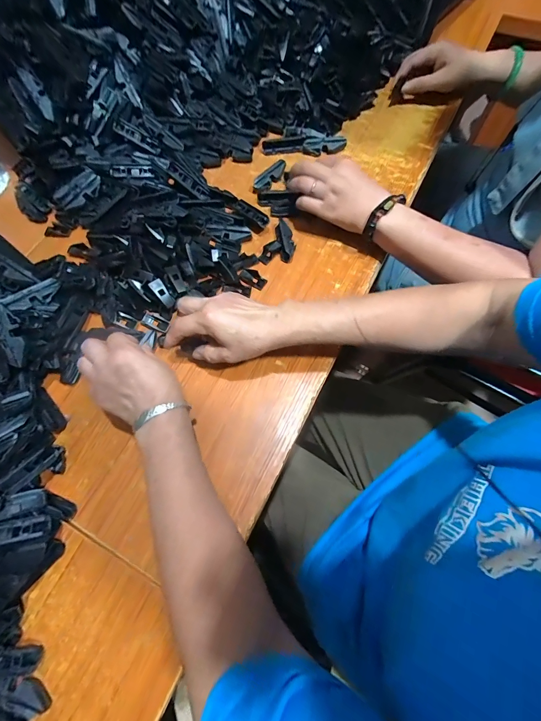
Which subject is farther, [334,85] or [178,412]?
[334,85]

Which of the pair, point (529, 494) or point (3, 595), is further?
point (3, 595)

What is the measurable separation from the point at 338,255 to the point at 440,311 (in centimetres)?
20.1

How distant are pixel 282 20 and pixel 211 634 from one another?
36.20 inches

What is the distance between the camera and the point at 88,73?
505 millimetres

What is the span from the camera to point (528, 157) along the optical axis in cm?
39.9

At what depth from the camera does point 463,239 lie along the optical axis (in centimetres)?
39.1

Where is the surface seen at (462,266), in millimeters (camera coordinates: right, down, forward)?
(239, -117, 392)

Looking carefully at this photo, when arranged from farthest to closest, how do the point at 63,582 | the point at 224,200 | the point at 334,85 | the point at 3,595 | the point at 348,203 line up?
1. the point at 334,85
2. the point at 224,200
3. the point at 348,203
4. the point at 63,582
5. the point at 3,595

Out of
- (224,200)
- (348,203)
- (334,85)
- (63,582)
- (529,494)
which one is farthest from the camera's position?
(334,85)

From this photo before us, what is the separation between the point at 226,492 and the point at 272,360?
6.69 inches

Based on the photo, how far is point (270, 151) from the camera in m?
0.559

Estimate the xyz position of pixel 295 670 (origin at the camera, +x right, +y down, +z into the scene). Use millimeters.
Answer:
(16, 197, 200)

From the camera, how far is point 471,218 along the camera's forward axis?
0.524 m

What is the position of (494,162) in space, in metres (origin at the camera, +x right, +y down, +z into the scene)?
(0.343, -0.304, 0.483)

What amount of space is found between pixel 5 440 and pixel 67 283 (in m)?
0.208

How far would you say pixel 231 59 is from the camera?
57.3cm

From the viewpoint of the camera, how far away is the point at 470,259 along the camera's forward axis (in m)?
0.386

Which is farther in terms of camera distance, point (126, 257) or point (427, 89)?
point (427, 89)

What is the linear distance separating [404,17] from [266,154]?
424mm

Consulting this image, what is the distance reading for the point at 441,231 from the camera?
402mm

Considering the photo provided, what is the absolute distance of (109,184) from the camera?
0.508 metres

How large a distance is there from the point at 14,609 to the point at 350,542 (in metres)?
0.362
